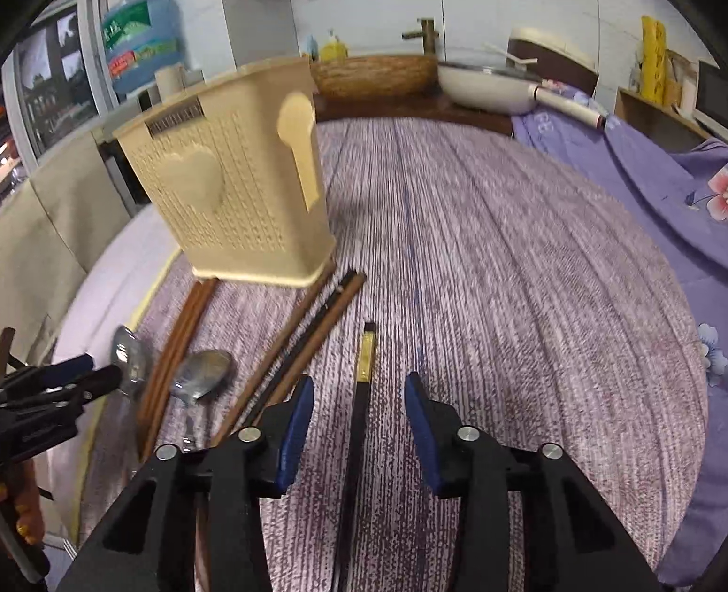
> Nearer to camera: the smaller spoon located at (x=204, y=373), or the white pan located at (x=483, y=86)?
the smaller spoon
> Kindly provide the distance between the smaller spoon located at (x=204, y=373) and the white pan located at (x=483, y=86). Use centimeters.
72.8 cm
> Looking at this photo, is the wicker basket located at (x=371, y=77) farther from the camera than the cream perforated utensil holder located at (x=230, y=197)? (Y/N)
Y
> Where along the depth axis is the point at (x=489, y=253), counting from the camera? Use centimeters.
21.6 cm
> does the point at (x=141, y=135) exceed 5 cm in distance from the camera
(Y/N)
Y
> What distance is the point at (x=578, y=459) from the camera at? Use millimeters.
105 mm
